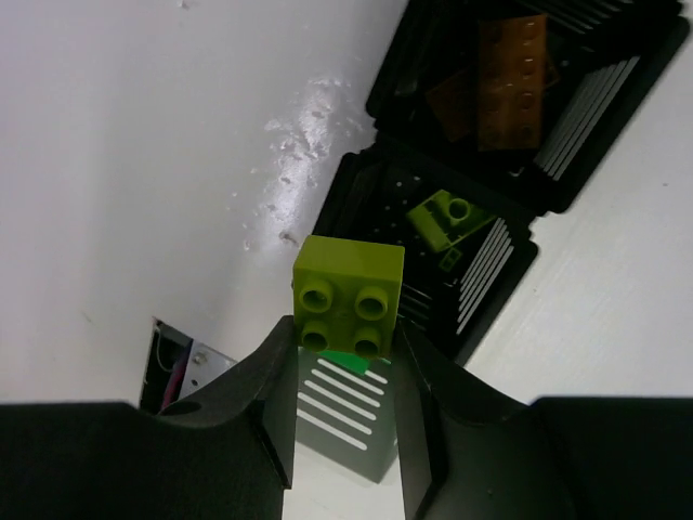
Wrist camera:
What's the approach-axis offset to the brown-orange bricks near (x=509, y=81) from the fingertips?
~12.8 centimeters
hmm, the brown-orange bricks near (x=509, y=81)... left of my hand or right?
right
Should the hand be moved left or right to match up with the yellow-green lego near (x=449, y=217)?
right
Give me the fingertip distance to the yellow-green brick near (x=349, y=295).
~3.4 centimeters
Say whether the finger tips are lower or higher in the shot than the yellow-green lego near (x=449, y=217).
lower
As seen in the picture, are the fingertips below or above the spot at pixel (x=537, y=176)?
below
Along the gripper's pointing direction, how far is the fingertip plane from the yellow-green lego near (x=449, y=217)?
~10.2 centimeters
